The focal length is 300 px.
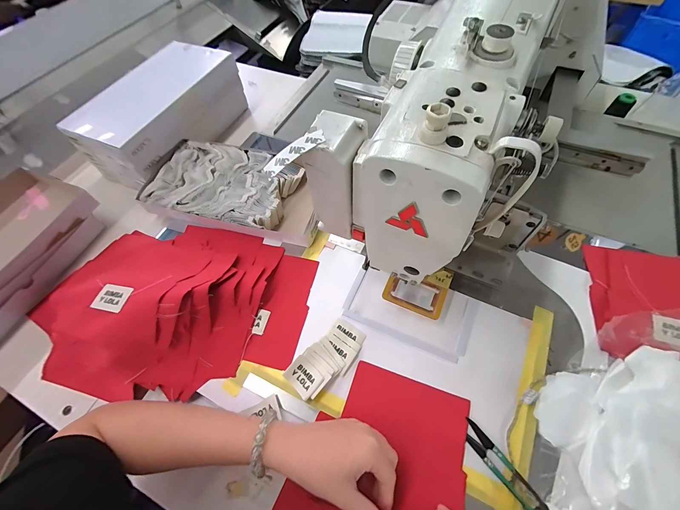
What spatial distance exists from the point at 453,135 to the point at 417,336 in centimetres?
27.2

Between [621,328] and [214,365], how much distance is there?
0.523 m

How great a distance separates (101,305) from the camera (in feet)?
1.261

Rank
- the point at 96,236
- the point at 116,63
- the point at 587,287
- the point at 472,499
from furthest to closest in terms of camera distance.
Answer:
the point at 116,63 > the point at 96,236 > the point at 587,287 > the point at 472,499

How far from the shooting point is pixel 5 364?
0.438m

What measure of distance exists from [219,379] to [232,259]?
0.173 m

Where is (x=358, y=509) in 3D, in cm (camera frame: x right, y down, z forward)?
(1.7, 23.2, 27.5)

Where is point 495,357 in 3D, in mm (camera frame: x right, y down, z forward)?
(203, 133, 392)

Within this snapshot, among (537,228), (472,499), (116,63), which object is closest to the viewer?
(472,499)

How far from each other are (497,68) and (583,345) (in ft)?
1.158

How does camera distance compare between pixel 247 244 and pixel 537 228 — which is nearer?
pixel 537 228

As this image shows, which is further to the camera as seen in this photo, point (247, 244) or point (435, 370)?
point (247, 244)

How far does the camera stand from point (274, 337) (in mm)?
416

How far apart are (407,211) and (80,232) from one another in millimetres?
562

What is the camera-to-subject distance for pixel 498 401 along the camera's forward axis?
364 mm

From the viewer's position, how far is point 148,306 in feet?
1.213

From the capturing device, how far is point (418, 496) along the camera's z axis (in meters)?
0.324

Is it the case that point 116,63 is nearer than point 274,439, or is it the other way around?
point 274,439

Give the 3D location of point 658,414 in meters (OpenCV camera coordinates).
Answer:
(0.339, 0.170, 0.321)

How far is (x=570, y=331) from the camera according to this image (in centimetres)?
39.8

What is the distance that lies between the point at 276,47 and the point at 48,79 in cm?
77.1

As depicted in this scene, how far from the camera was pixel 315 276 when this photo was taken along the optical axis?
0.461 meters

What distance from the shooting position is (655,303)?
1.333 ft
